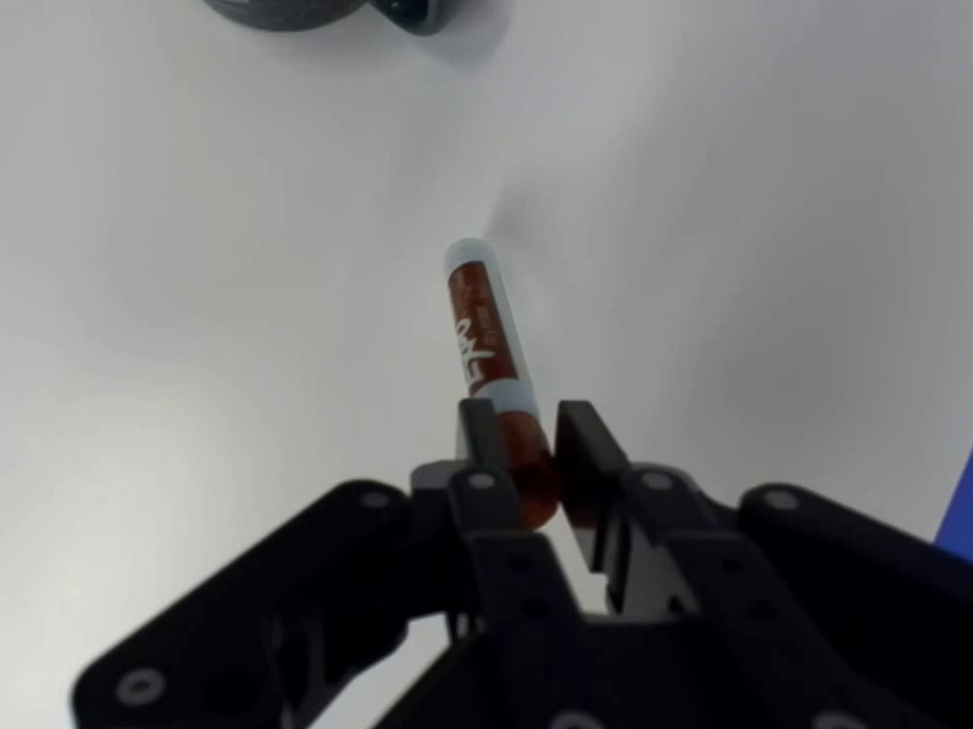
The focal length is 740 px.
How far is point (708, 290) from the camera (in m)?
0.300
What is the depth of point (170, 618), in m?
0.094
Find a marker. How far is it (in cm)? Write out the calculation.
Position in the image: (497, 378)
Endpoints: (468, 392), (528, 375)
Span in the image = √((528 − 468)² + (392 − 375)²) = 62 px
Real span ≈ 1.6 cm
Distance from the camera = focal length × real span ÷ span in the image = 740 × 1.6 ÷ 62 = 19.1 cm
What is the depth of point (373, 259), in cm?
30.0
